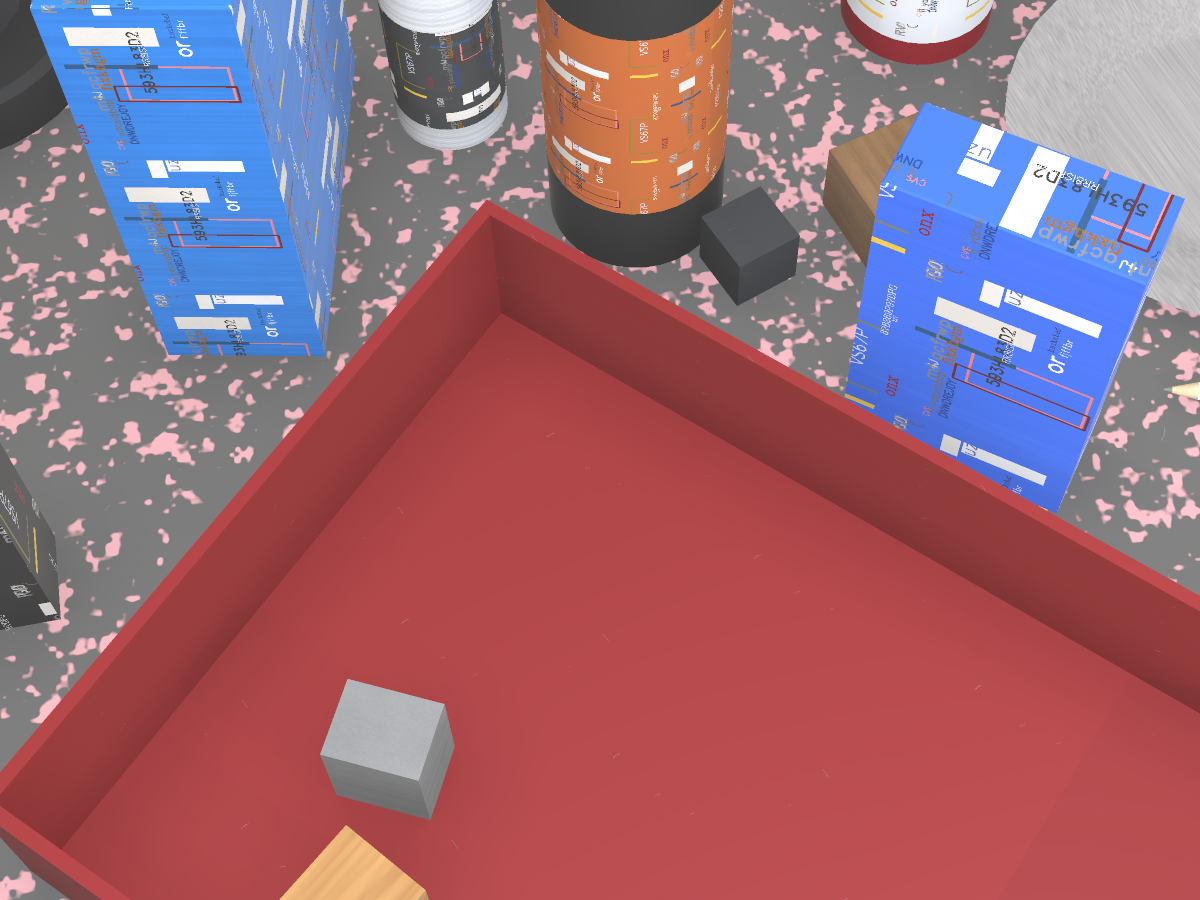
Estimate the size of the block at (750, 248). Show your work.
Physical size ≈ 4.0 cm
Edges: (727, 204), (771, 287)
Size in pixels = √((771 − 727)² + (287 − 204)²) = 94 px
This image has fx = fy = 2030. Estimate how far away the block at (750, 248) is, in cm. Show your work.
Distance from the camera = focal length × physical size / size in pixels = 2030 × 4.0 / 94 = 86.4 cm
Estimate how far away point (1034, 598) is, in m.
0.780
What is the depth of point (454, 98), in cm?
87.8
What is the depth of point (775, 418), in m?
0.792
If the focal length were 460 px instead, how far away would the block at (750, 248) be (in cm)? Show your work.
Distance from the camera = focal length × physical size / size in pixels = 460 × 4.0 / 94 = 19.6 cm
